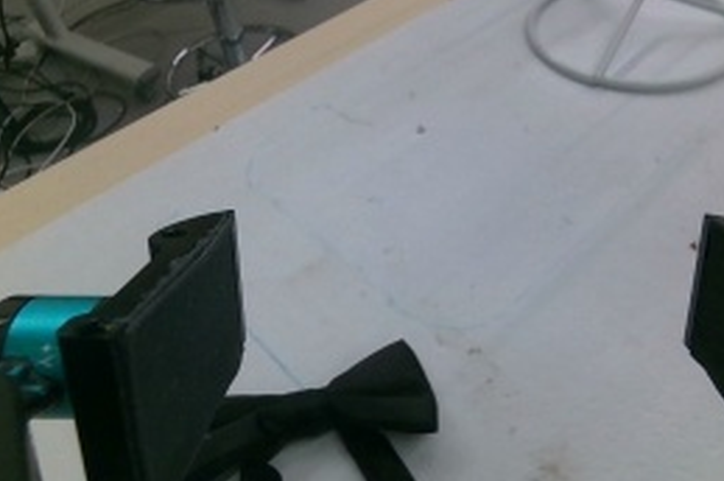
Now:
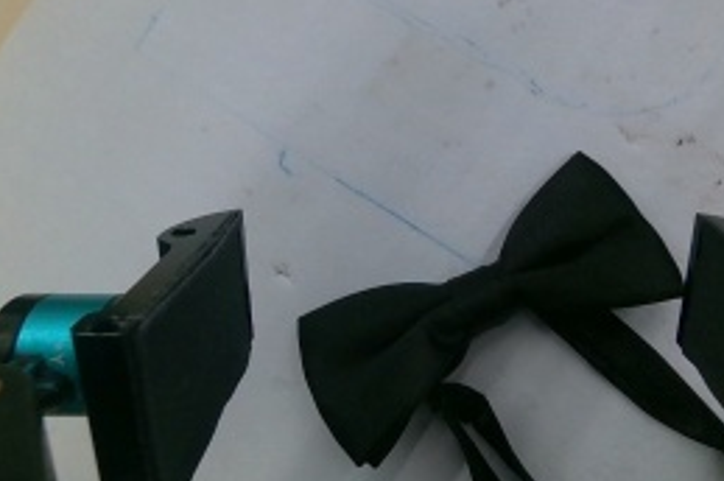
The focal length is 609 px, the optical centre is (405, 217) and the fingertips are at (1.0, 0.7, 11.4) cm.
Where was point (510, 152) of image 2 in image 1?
[361, 333]
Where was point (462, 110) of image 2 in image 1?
[340, 303]
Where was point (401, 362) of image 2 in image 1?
[231, 433]
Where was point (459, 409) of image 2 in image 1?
out of view
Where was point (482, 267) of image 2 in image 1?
[313, 389]
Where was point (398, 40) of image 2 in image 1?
[317, 258]
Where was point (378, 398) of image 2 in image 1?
[209, 449]
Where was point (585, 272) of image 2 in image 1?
[382, 408]
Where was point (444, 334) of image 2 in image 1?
[269, 420]
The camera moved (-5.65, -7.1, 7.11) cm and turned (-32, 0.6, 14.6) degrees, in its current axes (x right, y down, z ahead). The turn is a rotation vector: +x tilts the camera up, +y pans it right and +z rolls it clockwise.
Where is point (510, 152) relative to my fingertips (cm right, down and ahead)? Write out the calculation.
Match in image 1: (361, 333)
Lens distortion: small
With the camera's turn undone = (361, 333) rotated by (32, -0.6, -14.6) degrees = (339, -6)
Parallax in x = 339 - 510 = -171 px
Pixels from centre = 339 - 405 = -66 px
Depth = (focal length * move right - pixels from centre * move ahead) / parallax = (609 * (-5.65) - (-66) * 7.11) / (-171) = (-3440.85 - (-469.26)) / (-171) = -2971.59 / (-171) = 17.4 cm
Right of the camera = (x - centre x) * depth / focal length = (510 - 405) * 17.4 / 609 = 3.0 cm
Down from the camera = (y - centre y) * depth / focal length = (152 - 217) * 17.4 / 609 = -1.9 cm
Offset = (right, down, depth) - fingertips = (3.0, -1.9, 17.4) - (1.0, 0.7, 11.4) = (2.0, -2.6, 6.0) cm
Between the fingers? no
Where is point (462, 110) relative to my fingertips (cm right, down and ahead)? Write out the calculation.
Match in image 1: (340, 303)
Lens distortion: small
With the camera's turn undone = (340, 303) rotated by (32, -0.6, -14.6) degrees = (308, -33)
Parallax in x = 308 - 462 = -154 px
Pixels from centre = 308 - 405 = -97 px
Depth = (focal length * move right - pixels from centre * move ahead) / parallax = (609 * (-5.65) - (-97) * 7.11) / (-154) = (-3440.85 - (-689.67)) / (-154) = -2751.18 / (-154) = 17.9 cm
Right of the camera = (x - centre x) * depth / focal length = (462 - 405) * 17.9 / 609 = 1.7 cm
Down from the camera = (y - centre y) * depth / focal length = (110 - 217) * 17.9 / 609 = -3.1 cm
Offset = (right, down, depth) - fingertips = (1.7, -3.1, 17.9) - (1.0, 0.7, 11.4) = (0.7, -3.8, 6.5) cm
Between the fingers? no
